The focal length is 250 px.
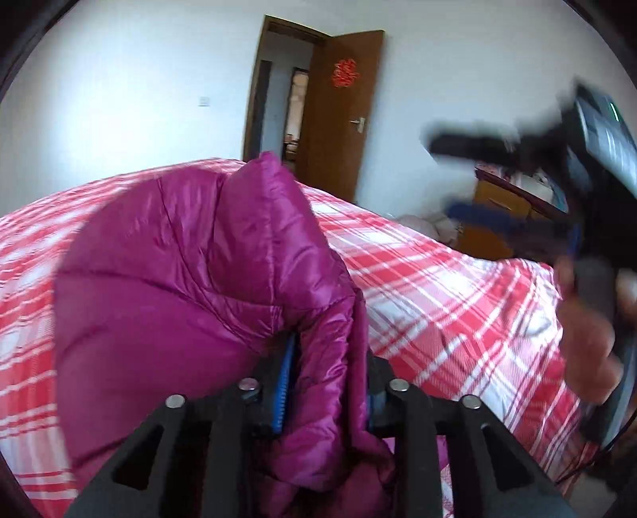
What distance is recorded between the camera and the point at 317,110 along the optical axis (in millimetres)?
2270

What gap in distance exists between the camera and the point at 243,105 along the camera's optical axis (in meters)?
1.831

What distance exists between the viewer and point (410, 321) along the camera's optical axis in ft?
0.764

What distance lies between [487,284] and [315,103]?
8.968 feet

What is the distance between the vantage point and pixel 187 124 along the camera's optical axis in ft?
5.229

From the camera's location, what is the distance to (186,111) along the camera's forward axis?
4.981 feet

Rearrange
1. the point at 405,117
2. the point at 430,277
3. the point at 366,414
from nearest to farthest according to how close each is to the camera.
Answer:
1. the point at 366,414
2. the point at 430,277
3. the point at 405,117

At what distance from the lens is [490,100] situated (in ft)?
3.755

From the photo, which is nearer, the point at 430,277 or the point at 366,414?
the point at 366,414

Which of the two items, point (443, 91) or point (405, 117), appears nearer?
point (443, 91)

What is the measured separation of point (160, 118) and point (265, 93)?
2416 millimetres

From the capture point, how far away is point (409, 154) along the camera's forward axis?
71.61 inches

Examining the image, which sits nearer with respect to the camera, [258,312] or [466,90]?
[258,312]

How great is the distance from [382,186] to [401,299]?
82.73 inches

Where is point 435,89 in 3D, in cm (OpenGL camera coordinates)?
(93.6, 150.1, -141.5)

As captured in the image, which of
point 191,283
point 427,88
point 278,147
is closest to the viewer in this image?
point 191,283

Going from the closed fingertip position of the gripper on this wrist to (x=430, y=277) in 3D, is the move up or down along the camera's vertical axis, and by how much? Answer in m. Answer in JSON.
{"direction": "up", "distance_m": 0.030}

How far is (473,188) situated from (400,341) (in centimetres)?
183.7

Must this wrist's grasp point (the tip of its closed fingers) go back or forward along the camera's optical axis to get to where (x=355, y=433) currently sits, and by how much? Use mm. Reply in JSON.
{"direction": "back", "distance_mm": 64}

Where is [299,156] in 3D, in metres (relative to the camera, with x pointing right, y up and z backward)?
(-0.266, 1.402, -2.697)

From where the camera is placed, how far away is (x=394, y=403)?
69mm

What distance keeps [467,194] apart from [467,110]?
0.685 m

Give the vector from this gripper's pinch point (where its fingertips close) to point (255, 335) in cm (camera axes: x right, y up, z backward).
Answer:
(-3.7, 0.0, -0.1)

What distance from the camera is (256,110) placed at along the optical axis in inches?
126.39

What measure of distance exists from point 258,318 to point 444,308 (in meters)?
0.223

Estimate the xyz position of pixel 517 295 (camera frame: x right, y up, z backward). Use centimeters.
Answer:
(31.5, -3.5, -29.8)

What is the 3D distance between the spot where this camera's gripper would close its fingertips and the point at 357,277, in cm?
16.2
